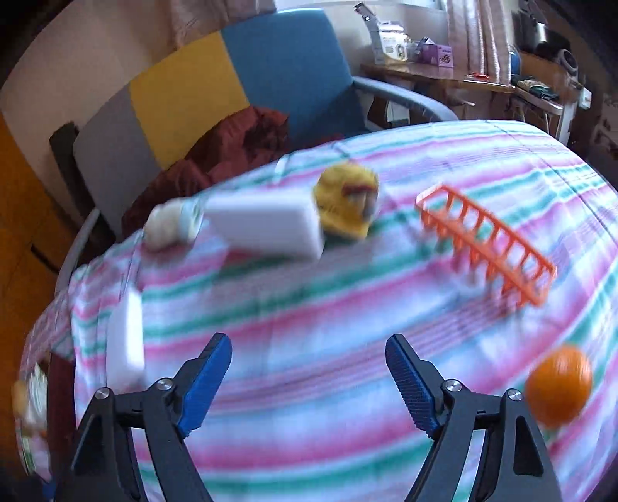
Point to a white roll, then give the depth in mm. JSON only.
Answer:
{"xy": [174, 224], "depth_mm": 237}

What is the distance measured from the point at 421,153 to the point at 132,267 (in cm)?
42.0

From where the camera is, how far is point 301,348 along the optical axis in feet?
0.513

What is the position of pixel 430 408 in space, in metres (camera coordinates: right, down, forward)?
(0.040, 0.045, 0.061)

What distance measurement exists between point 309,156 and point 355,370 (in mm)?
271

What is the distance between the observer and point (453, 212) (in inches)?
7.38

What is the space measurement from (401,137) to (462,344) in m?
0.295

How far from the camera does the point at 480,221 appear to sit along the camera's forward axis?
6.40 inches

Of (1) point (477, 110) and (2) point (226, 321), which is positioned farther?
(1) point (477, 110)

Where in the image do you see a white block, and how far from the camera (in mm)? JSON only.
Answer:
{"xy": [267, 224], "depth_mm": 174}

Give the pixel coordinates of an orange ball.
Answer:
(560, 386)

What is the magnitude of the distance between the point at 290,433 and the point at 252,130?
65.3 centimetres

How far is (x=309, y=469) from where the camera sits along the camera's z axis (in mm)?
105

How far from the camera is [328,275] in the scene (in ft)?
0.612

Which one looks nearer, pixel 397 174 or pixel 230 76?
pixel 397 174

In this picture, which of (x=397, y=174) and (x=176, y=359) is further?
(x=397, y=174)

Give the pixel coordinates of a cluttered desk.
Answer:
[425,73]

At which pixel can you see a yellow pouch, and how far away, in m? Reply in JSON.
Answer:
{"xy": [348, 205], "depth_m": 0.177}

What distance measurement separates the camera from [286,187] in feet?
0.871

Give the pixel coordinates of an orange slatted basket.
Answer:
[487, 247]

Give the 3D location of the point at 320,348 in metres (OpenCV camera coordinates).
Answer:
(0.008, 0.052, 0.153)

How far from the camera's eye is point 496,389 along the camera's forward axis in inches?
4.00

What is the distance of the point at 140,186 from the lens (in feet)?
2.275
